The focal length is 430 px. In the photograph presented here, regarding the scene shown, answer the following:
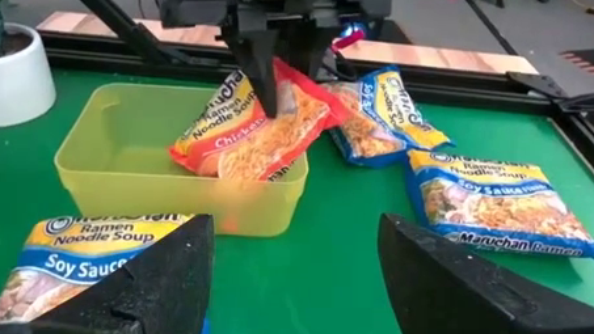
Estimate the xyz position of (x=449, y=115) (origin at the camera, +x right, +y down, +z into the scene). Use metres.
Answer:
(0.184, -0.062, 0.532)

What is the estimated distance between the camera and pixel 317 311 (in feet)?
0.997

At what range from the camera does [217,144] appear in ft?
1.170

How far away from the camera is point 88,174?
29.0 centimetres

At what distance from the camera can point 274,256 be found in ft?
1.100

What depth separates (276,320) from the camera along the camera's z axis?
0.964 feet

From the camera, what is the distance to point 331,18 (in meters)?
0.331

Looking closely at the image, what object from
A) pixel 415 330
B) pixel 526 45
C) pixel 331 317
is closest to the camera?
pixel 415 330

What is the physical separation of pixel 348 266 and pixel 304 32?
0.624 ft

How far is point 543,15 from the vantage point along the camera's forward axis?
11.360ft

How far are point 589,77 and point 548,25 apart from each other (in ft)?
2.786

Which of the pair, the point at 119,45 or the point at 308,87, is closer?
the point at 308,87

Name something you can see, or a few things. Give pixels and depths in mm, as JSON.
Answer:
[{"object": "blue-and-yellow packet", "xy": [99, 258], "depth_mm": 268}]

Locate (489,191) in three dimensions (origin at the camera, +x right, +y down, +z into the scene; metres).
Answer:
(0.166, 0.021, 0.382)

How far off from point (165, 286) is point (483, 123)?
1.720 ft

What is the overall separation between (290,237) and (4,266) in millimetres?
215

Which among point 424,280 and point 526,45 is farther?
point 526,45

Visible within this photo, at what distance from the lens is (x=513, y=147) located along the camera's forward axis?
0.496 m
